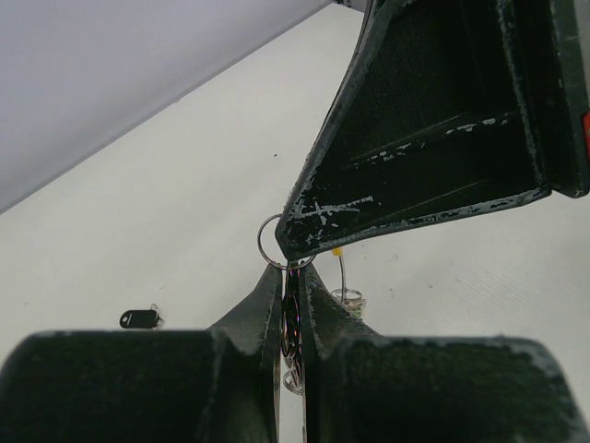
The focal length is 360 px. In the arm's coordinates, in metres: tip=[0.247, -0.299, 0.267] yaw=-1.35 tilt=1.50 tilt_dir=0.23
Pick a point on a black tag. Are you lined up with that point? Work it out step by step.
Black tag: pixel (140, 318)
Spot straight below the gripper: (295, 268)
Gap right in the picture: about -0.203 m
Gap up in the picture: about 0.076 m (as if seen from straight overhead; perspective puts the point's pixel below the landing spot)
Picture right, in the arm's axes = (cos(yaw), sin(yaw)) = (cos(-1.35), sin(-1.35)) = (0.219, -0.976)
Picture up, in the arm's axes = (-sin(yaw), cos(yaw)) = (0.976, 0.219)
Move = gap right * picture right + gap up * picture up = -0.203 * (0.219, -0.976) + 0.076 * (0.976, 0.219) = (0.030, 0.215) m
New position = tip + move = (0.247, -0.299) + (0.030, 0.215) = (0.277, -0.084) m
Distance to move = sqrt(0.030^2 + 0.215^2) = 0.217 m
Lined up (within 0.02 m)? 0.217 >= 0.02, so no
